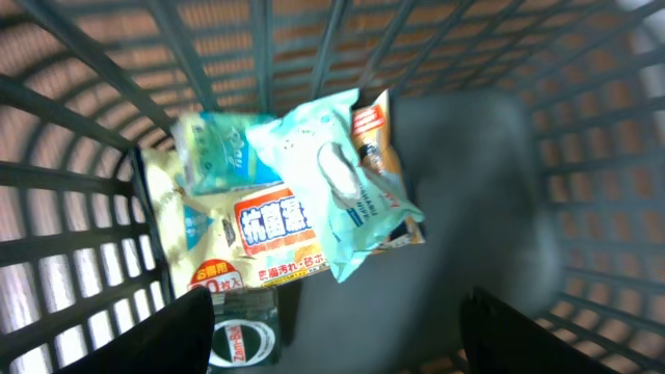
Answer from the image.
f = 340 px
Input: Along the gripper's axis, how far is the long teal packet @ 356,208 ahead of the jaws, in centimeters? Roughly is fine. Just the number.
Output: 12
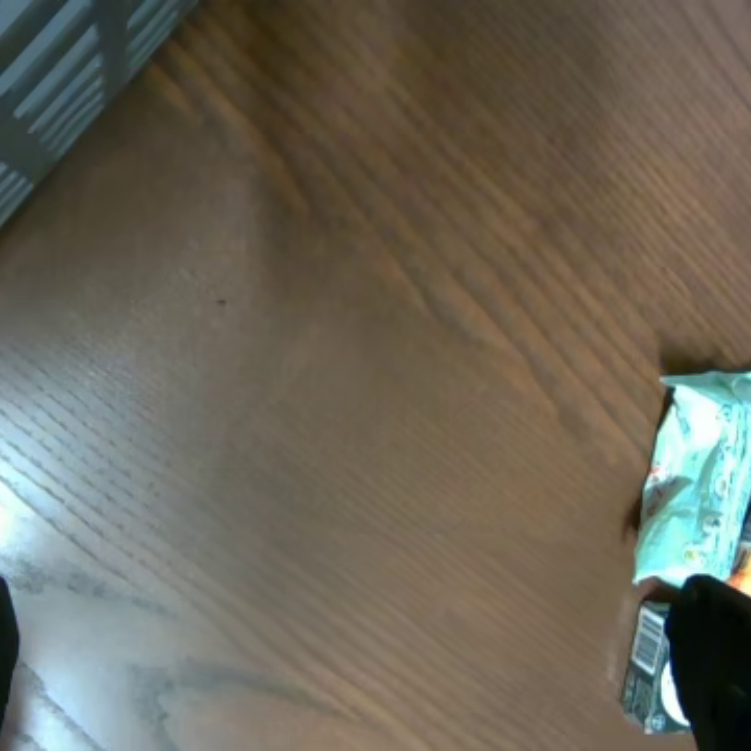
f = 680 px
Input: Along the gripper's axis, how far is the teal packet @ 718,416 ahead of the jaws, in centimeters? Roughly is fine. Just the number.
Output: 22
